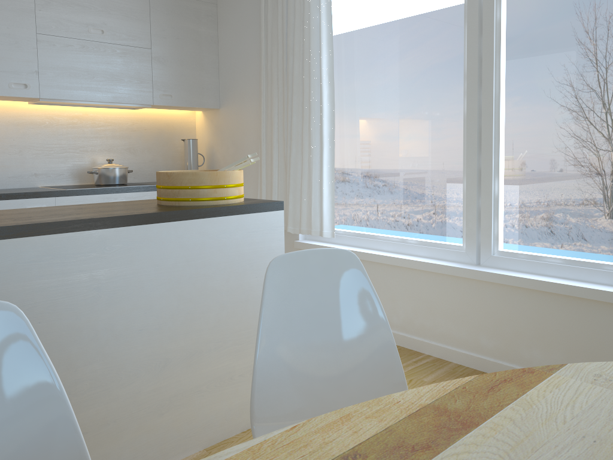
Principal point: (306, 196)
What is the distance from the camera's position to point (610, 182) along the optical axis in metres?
2.38

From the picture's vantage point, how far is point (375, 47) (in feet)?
10.8

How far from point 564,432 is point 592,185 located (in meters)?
1.93

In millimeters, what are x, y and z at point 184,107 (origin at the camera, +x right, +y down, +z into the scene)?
(-978, -714, 4253)

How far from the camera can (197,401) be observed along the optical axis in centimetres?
205

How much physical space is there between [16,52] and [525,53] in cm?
302

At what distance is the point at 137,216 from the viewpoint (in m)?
1.85

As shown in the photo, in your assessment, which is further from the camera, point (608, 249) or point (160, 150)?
point (160, 150)

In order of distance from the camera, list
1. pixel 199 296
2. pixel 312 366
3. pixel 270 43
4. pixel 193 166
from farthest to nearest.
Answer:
pixel 193 166 → pixel 270 43 → pixel 199 296 → pixel 312 366

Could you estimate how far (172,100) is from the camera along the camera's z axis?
4.12m

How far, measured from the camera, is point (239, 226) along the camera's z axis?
216cm

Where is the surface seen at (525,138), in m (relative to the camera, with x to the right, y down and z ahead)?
(1.10, -0.29, 2.64)

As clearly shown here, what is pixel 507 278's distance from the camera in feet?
8.57

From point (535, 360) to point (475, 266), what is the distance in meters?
0.53

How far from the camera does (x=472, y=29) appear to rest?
2785 millimetres

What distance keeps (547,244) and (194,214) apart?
1719 mm

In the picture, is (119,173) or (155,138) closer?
(119,173)

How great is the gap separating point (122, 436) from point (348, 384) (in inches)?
38.1

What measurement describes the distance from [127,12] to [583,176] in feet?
10.5

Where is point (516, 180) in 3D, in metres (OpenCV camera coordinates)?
(1.07, -0.08, 2.69)

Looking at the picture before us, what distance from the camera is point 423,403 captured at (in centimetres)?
89

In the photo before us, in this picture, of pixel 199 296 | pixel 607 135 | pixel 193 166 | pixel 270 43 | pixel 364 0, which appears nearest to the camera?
pixel 199 296

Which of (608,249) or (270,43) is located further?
(270,43)
